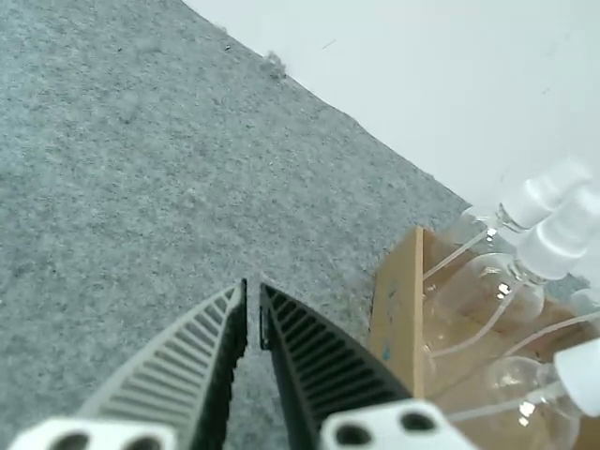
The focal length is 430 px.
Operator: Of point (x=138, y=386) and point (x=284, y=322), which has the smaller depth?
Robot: point (x=138, y=386)
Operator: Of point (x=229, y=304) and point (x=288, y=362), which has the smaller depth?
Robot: point (x=288, y=362)
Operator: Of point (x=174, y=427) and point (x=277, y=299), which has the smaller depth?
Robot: point (x=174, y=427)
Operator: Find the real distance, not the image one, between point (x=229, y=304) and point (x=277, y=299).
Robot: 0.6 inches
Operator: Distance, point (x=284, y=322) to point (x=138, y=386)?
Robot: 1.6 inches
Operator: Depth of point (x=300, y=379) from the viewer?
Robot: 3.6 inches
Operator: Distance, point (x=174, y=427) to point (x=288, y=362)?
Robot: 1.2 inches
